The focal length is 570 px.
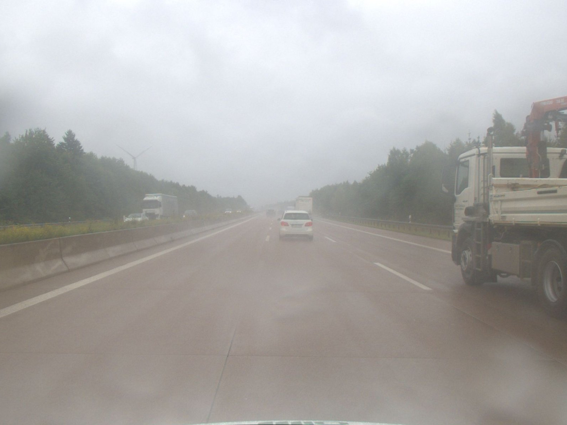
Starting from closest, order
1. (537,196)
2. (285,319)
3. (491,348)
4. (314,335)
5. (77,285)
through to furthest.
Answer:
1. (491,348)
2. (314,335)
3. (285,319)
4. (537,196)
5. (77,285)

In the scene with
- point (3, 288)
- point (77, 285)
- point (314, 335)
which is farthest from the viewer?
point (77, 285)

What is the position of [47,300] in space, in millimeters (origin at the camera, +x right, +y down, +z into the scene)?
(-3956, 1402, 9542)

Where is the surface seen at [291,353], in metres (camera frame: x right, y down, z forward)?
(0.09, 1.46, 6.22)

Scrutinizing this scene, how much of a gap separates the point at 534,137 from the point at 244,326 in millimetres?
7115

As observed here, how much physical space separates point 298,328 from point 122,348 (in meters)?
2.28

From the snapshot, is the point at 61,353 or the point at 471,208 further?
the point at 471,208

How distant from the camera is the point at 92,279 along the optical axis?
40.9 ft

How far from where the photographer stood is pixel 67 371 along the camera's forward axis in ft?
17.8

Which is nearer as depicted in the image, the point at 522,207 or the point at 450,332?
the point at 450,332

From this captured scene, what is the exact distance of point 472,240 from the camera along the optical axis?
416 inches

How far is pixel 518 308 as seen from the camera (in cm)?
957

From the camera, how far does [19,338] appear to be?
21.8 feet

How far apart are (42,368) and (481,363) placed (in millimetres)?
4408

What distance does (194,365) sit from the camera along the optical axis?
568 cm

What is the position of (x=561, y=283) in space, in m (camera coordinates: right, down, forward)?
(4.22, 1.03, 8.79)

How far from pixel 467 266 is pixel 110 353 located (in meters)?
6.80

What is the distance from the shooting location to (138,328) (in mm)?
7356

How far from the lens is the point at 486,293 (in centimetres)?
1039

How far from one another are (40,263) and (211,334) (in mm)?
6890

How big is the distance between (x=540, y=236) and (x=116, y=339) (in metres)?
6.74

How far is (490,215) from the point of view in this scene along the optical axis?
1150 centimetres
